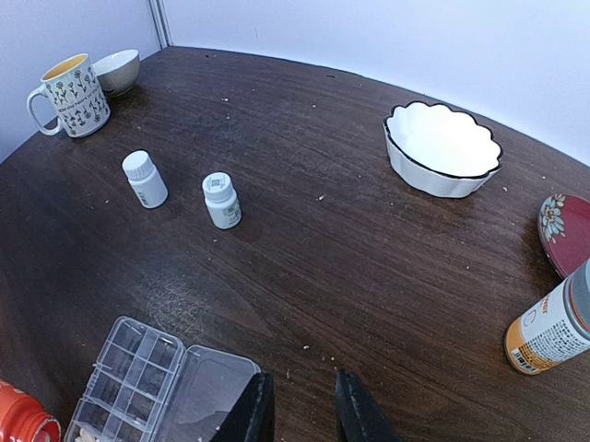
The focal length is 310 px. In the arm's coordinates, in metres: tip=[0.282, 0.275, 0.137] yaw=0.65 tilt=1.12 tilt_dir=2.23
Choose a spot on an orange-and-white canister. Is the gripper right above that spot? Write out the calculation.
Orange-and-white canister: at (549, 335)
Spot straight below the gripper: (310, 415)
Gap right in the picture ≈ 0.163 m
Gap up in the picture ≈ 0.019 m
Picture right, in the arm's axes = (cos(yaw), sin(yaw)) = (cos(0.65), sin(0.65)) = (0.796, 0.605)
Picture up, in the arm's axes = (-sin(yaw), cos(yaw)) = (-0.605, 0.796)
Move = gap right × picture right + gap up × picture up = 0.163 × (0.796, 0.605) + 0.019 × (-0.605, 0.796) = (0.118, 0.114) m
Target = tip + move = (0.282, 0.275) + (0.118, 0.114) = (0.400, 0.389) m
Length of the move = √(0.118² + 0.114²) = 0.164 m
Lined up (within 0.02 m)? 0.164 ≥ 0.02, so no
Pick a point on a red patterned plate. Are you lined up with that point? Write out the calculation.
Red patterned plate: at (564, 215)
Spot straight below the gripper: (310, 415)
Gap right in the picture ≈ 0.310 m
Gap up in the picture ≈ 0.162 m
Picture right, in the arm's axes = (cos(yaw), sin(yaw)) = (cos(0.65), sin(0.65)) = (0.796, 0.605)
Picture up, in the arm's axes = (-sin(yaw), cos(yaw)) = (-0.605, 0.796)
Move = gap right × picture right + gap up × picture up = 0.310 × (0.796, 0.605) + 0.162 × (-0.605, 0.796) = (0.149, 0.317) m
Target = tip + move = (0.282, 0.275) + (0.149, 0.317) = (0.431, 0.592) m
Length of the move = √(0.149² + 0.317²) = 0.350 m
Lined up (within 0.02 m)? 0.350 ≥ 0.02, so no
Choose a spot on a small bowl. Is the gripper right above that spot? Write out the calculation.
Small bowl: at (443, 154)
Spot straight below the gripper: (310, 415)
Gap right in the picture ≈ 0.169 m
Gap up in the picture ≈ 0.262 m
Picture right, in the arm's axes = (cos(yaw), sin(yaw)) = (cos(0.65), sin(0.65)) = (0.796, 0.605)
Picture up, in the arm's axes = (-sin(yaw), cos(yaw)) = (-0.605, 0.796)
Move = gap right × picture right + gap up × picture up = 0.169 × (0.796, 0.605) + 0.262 × (-0.605, 0.796) = (-0.024, 0.311) m
Target = tip + move = (0.282, 0.275) + (-0.024, 0.311) = (0.258, 0.586) m
Length of the move = √((-0.024)² + 0.311²) = 0.312 m
Lined up (within 0.02 m)? 0.312 ≥ 0.02, so no
